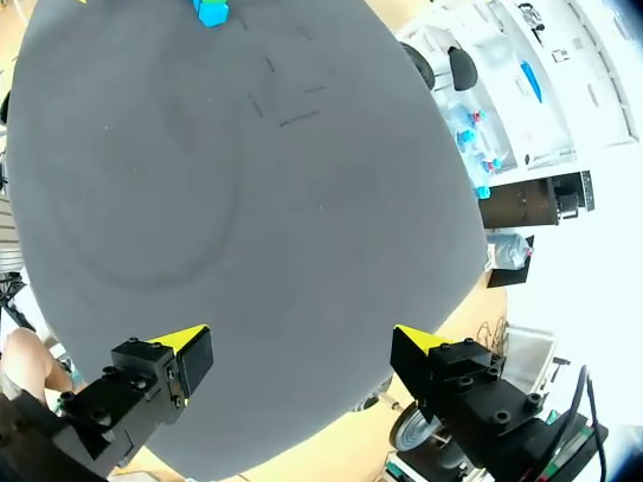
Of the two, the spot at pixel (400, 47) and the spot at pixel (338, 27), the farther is the spot at pixel (400, 47).
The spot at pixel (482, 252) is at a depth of 42.8 centimetres.
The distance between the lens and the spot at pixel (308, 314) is 27.7 centimetres.
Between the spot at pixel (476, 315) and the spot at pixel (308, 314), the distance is 183.2 centimetres.
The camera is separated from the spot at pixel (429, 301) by 35.9 centimetres.
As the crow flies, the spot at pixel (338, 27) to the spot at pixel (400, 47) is 13.7 centimetres.
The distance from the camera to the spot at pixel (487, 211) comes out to 145.5 centimetres.
